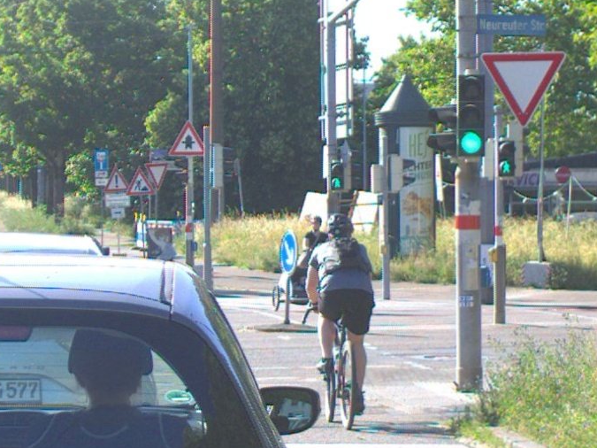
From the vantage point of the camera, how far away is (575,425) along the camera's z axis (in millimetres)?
21330

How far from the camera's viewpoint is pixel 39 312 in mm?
7097

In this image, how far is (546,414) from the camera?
73.5ft

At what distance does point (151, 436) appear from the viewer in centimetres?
826

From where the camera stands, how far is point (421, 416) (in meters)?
26.1

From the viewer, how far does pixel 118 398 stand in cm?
693

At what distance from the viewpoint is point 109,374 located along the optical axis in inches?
329

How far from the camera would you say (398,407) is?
1096 inches
